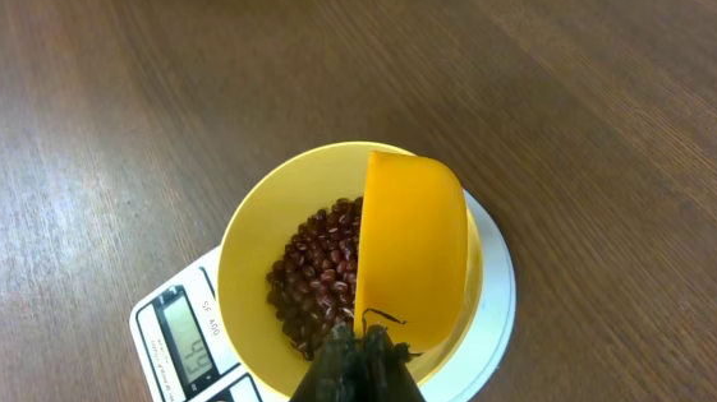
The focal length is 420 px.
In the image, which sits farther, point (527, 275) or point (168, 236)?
point (168, 236)

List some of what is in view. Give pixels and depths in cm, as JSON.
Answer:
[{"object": "yellow scoop", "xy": [414, 252], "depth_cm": 10.8}]

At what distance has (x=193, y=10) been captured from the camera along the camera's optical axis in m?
0.398

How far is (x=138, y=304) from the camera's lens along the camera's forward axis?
0.882 ft

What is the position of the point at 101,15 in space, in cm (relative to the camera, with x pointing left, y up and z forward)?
(26.2, 19.0, 42.0)

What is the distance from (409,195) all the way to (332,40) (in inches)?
10.81

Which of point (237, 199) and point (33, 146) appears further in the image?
point (33, 146)

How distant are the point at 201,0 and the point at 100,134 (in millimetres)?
161

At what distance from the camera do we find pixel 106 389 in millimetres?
267

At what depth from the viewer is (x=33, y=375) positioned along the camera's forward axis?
0.919ft

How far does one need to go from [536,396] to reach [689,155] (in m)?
0.179

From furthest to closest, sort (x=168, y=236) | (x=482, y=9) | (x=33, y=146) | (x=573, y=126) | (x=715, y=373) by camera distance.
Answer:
(x=33, y=146), (x=482, y=9), (x=168, y=236), (x=573, y=126), (x=715, y=373)

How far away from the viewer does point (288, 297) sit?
0.709ft

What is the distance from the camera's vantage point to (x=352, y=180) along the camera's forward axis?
0.228 meters

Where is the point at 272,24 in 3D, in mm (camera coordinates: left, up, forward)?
(77, 159, 370)

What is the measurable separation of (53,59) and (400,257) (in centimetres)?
46.0

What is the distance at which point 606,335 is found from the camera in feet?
0.743

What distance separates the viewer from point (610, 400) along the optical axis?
0.704 ft
